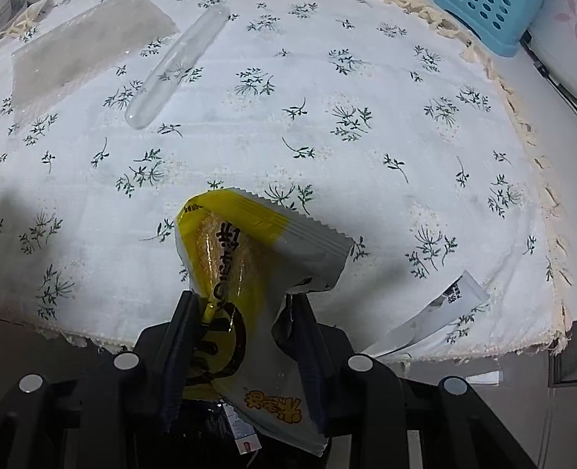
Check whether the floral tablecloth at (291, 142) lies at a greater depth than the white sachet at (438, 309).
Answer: Yes
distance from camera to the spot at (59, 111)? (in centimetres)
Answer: Roughly 26.2 centimetres
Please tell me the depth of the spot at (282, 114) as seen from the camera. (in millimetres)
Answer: Roughly 265 millimetres
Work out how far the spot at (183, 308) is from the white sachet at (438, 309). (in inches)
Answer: Roughly 7.2 inches
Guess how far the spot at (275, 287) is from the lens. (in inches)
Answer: Roughly 4.5 inches
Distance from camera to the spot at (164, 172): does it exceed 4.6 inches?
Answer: Yes
